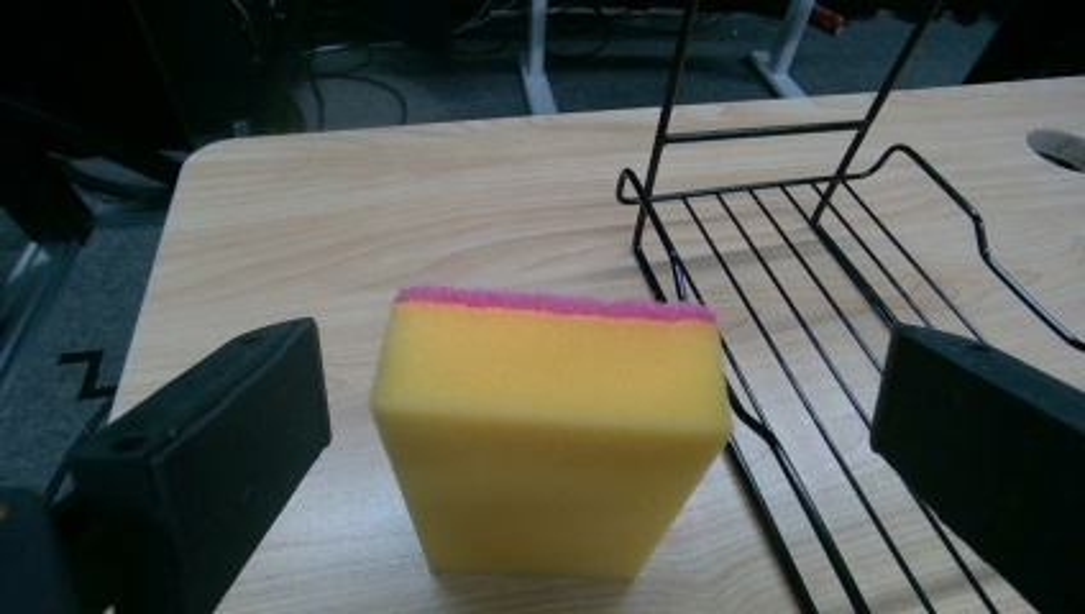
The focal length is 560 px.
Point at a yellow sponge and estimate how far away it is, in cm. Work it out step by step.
Position in the image: (551, 433)
Endpoints: (378, 427), (726, 441)
Apparent size = sqrt((726 - 378)**2 + (441 - 427)**2) = 348 px
Actual size ~ 6.6 cm
Depth = focal length * actual size / apparent size = 560 * 6.6 / 348 = 10.6 cm
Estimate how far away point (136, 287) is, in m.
1.009
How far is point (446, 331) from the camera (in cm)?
11.2
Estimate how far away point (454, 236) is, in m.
0.282
